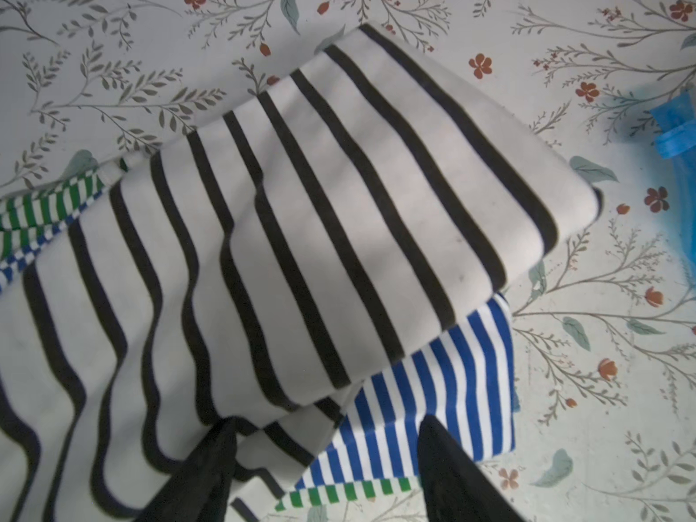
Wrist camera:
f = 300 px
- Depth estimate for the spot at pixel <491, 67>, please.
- 21.8 centimetres
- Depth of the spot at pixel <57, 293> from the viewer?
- 10.0 centimetres
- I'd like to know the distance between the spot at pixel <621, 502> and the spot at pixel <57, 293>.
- 30.6 centimetres
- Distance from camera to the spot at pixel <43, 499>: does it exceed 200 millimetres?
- no
